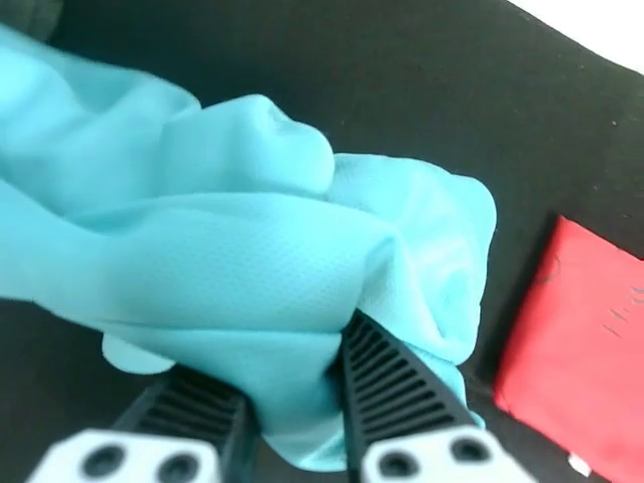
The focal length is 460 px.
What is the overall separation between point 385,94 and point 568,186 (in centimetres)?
16.1

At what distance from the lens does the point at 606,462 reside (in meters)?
0.305

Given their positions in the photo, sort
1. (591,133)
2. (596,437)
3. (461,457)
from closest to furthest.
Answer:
(461,457)
(596,437)
(591,133)

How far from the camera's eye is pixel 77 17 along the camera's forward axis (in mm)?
360

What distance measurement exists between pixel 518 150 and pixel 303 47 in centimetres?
19.1

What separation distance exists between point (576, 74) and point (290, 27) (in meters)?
0.240

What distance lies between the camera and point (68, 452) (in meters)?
0.073

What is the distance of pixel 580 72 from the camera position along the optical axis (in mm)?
383

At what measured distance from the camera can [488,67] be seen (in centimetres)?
37.8

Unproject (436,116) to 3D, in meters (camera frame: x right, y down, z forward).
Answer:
(0.095, -0.095, 0.366)

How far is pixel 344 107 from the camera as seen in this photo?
1.185 ft

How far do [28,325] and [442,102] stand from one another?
344 mm

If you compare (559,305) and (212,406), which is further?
(559,305)

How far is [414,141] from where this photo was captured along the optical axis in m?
0.359

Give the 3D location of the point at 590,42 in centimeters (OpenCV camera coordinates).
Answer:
(23.0, -16.2, 38.5)

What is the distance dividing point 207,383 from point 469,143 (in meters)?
0.319

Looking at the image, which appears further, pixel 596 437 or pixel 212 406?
pixel 596 437

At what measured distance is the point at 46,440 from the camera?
0.973 ft

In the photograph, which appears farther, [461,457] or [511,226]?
[511,226]

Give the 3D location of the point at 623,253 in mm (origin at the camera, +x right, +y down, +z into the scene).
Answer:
(228, 14, 342)

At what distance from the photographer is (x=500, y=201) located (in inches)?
13.97

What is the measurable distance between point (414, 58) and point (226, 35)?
15.2 cm

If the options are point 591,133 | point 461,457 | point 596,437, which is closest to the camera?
point 461,457
